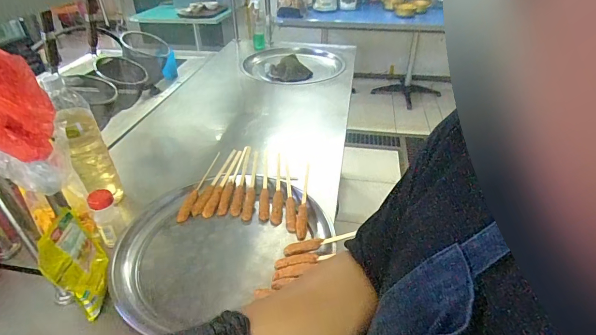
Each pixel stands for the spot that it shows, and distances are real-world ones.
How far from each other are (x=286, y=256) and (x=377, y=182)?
5.851 feet

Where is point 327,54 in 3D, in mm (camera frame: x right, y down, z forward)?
(155, -594, 1847)

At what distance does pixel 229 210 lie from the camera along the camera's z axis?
2.739 feet

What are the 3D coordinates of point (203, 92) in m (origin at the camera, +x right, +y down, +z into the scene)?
(-0.412, -0.329, 1.531)

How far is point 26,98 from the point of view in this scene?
44.8cm

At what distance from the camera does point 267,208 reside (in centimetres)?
82.2

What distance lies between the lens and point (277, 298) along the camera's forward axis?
377mm

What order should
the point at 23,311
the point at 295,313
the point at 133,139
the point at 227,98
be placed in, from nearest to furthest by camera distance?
1. the point at 295,313
2. the point at 23,311
3. the point at 133,139
4. the point at 227,98

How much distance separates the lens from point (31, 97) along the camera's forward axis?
1.508 ft

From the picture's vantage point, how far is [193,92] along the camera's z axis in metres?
1.50

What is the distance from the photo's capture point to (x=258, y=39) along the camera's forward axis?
1.99 m

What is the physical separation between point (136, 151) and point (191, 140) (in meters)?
0.18

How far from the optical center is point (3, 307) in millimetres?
719

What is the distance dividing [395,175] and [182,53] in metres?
1.60

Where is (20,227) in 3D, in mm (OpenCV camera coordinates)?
(-441, 95, 554)

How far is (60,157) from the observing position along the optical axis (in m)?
0.64

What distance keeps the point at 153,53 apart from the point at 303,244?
964 mm

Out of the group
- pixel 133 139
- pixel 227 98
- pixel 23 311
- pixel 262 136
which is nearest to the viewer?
pixel 23 311

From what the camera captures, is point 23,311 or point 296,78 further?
point 296,78

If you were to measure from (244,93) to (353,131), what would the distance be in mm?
1577

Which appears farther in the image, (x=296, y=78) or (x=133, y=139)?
(x=296, y=78)

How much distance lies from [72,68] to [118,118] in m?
0.87

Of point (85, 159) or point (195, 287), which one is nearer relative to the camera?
point (195, 287)
